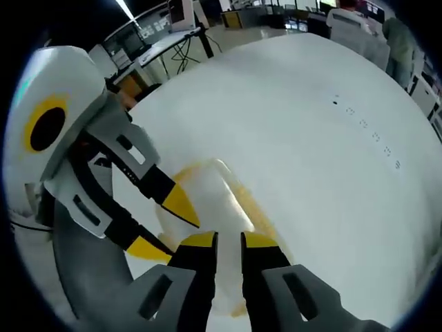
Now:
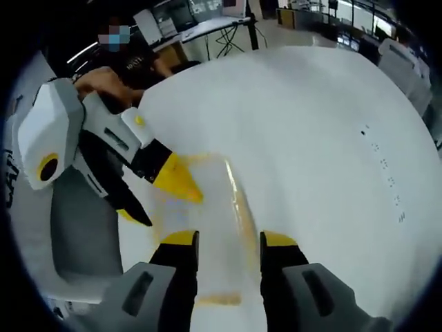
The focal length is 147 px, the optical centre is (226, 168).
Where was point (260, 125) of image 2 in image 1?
[239, 123]
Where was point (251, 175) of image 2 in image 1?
[246, 170]
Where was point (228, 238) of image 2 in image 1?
hidden
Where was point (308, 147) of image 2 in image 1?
[290, 129]
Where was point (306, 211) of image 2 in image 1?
[309, 185]
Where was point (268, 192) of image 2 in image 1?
[268, 180]
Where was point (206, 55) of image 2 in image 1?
[165, 75]
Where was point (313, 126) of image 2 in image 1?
[287, 109]
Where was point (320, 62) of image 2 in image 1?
[276, 51]
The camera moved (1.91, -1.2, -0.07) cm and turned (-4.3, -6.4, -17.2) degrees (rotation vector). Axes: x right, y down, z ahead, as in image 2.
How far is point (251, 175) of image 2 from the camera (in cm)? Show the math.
Match in image 1: (246, 170)
Lens distortion: small
With the camera's turn undone = (246, 170) rotated by (4.3, 6.4, 17.2) degrees = (263, 167)
Shift in x = 263 - 251 = 12 px
Pixels from centre = 263 - 226 = 37 px
Depth = (focal length * move right - pixels from centre * move ahead) / shift = (147 * 1.91 - 37 * (-0.07)) / 12 = (280.77 - (-2.59)) / 12 = 283.36 / 12 = 23.6 cm
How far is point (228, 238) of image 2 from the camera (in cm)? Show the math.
Match in image 1: hidden, so can't triangulate
Depth ≈ 20.1 cm
